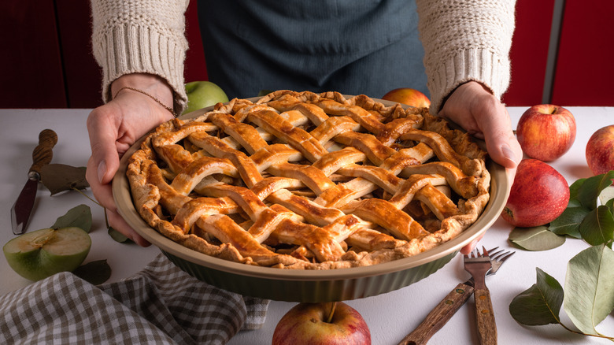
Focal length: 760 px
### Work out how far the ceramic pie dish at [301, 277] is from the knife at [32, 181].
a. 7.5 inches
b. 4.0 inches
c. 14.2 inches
c

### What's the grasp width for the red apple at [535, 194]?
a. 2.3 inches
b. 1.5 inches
a

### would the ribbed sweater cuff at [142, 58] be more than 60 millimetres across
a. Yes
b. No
a

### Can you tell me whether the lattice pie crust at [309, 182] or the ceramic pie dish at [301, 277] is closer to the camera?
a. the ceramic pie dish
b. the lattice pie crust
a

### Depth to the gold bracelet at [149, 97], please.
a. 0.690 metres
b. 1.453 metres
a

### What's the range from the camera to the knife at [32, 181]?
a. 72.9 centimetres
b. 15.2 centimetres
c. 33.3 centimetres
a

